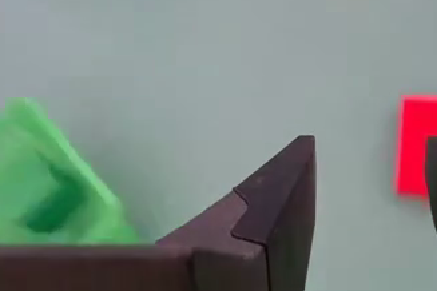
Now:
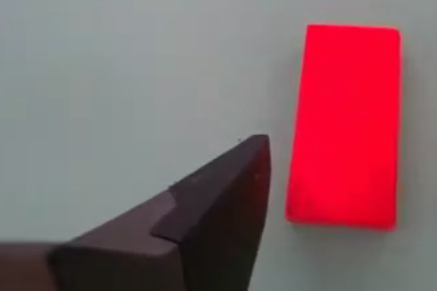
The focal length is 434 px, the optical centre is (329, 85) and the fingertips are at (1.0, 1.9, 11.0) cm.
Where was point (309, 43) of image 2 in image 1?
[404, 108]
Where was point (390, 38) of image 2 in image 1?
out of view
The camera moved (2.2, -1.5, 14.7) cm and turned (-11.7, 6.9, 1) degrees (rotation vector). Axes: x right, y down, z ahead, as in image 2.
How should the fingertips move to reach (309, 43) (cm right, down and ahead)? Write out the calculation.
In image 1: (404, 108)
Lens distortion: small
With the camera's turn undone = (404, 108) rotated by (11.7, -6.9, -1) degrees = (351, 18)
Shift in x = 351 − 309 = 42 px
Pixels from centre = 351 − 329 = 22 px
Depth = (focal length × move right − pixels from centre × move ahead) ÷ shift = (434 × 2.2 − 22 × 14.7) ÷ 42 = (954.8 − 323.4) ÷ 42 = 631.4 ÷ 42 = 15.0 cm
Right of the camera = (x − centre x) × depth ÷ focal length = (309 − 329) × 15.0 ÷ 434 = -0.7 cm
Down from the camera = (y − centre y) × depth ÷ focal length = (43 − 85) × 15.0 ÷ 434 = -1.5 cm
From the fingertips = (right, down, depth) − fingertips = (-0.7, -1.5, 15.0) − (1.0, 1.9, 11.0) = (-1.7, -3.4, 4.0) cm
Would closing now pinch that exact spot? no
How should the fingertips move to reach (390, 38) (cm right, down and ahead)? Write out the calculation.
In image 1: out of view, so can't triangulate
Depth by eye ≈ 14.3 cm
Right of the camera = (x − centre x) × depth ÷ focal length = (390 − 329) × 14.3 ÷ 434 = 2.0 cm
Down from the camera = (y − centre y) × depth ÷ focal length = (38 − 85) × 14.3 ÷ 434 = -1.5 cm
From the fingertips = (right, down, depth) − fingertips = (2.0, -1.5, 14.3) − (1.0, 1.9, 11.0) = (1.0, -3.4, 3.3) cm
Would closing now pinch that exact spot? no
